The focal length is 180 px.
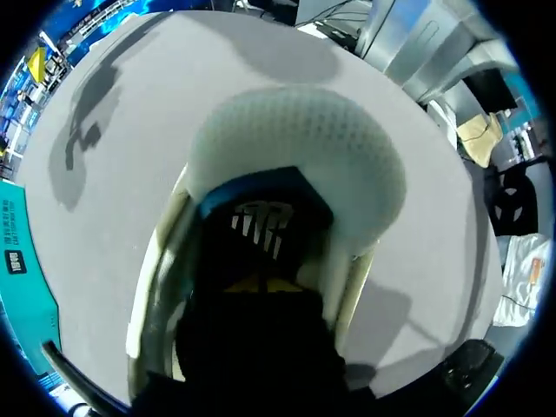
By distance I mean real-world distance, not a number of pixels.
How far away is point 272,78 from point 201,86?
0.254 feet

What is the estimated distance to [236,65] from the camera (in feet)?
0.533

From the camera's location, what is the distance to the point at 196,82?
0.514 feet

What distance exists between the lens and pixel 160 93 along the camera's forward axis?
0.153 metres

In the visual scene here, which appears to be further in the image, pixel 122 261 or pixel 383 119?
pixel 383 119

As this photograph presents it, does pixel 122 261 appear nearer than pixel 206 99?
Yes

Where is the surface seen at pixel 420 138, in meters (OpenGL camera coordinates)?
(0.190, 0.089, -0.166)

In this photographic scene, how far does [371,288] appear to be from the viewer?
139mm

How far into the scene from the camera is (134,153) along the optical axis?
14.1 centimetres

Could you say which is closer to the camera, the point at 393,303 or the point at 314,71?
the point at 393,303

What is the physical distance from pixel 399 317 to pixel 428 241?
3.57 inches

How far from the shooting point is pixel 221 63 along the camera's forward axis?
162 millimetres

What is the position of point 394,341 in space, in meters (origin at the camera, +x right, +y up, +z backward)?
(0.141, -0.154, -0.132)

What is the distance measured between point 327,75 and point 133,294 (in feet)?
1.026

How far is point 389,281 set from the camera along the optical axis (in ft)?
0.462

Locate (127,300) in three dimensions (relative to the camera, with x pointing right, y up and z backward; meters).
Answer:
(-0.144, -0.091, -0.122)

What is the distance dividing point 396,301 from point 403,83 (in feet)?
1.825

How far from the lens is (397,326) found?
13.5 cm

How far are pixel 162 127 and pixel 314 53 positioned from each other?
20.6cm

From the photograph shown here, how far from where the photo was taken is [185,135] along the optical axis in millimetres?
147

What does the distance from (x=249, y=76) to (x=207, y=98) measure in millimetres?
52
